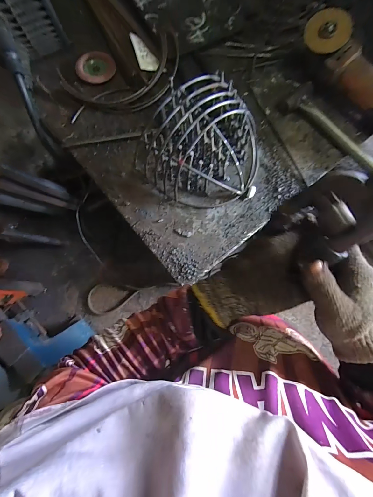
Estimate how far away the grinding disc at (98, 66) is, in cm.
53.0
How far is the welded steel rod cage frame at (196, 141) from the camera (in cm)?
43.8
